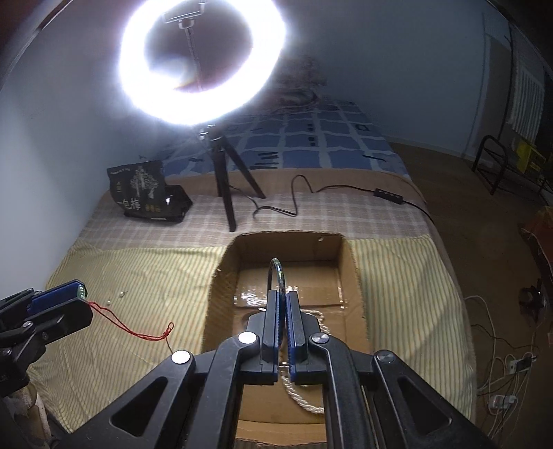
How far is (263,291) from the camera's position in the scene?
1.005 ft

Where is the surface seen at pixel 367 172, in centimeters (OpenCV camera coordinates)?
(23.8, -17.9, 51.1)

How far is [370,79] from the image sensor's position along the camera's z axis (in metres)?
1.073

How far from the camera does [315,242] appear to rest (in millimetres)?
308

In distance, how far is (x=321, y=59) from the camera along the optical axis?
3.364 feet

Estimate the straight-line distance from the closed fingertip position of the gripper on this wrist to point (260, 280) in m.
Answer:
0.194

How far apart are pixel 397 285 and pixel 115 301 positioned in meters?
0.504

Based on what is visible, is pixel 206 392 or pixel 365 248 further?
pixel 365 248

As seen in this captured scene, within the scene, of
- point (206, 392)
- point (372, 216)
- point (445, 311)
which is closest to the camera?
point (206, 392)

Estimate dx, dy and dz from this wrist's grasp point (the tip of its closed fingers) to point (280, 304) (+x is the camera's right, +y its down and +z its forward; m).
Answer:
(0.000, -0.001, -0.016)

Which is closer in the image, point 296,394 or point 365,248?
point 296,394

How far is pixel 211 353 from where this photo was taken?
2.87 inches

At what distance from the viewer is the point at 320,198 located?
1.470 ft

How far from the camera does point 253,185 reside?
1.466 feet

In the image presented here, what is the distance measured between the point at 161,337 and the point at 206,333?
0.384ft

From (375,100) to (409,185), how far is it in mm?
1200

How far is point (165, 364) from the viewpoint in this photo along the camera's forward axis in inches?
2.35

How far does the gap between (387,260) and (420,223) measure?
141 mm

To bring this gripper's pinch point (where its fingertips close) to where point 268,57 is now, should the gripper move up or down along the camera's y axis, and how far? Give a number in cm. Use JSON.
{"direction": "up", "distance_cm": 28.8}

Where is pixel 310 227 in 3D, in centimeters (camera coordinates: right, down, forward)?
(6.0, -2.5, 39.7)

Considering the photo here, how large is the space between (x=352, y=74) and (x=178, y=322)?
64.73 inches

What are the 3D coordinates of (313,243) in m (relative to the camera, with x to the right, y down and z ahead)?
(0.051, 0.005, 0.309)

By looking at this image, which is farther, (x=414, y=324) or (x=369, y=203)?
(x=369, y=203)

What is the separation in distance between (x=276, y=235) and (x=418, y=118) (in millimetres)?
1720

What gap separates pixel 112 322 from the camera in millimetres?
282

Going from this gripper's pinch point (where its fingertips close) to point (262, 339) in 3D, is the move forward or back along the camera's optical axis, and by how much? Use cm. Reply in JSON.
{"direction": "back", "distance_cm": 4.7}

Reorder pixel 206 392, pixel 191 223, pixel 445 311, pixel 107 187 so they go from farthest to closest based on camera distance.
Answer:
pixel 107 187
pixel 191 223
pixel 445 311
pixel 206 392
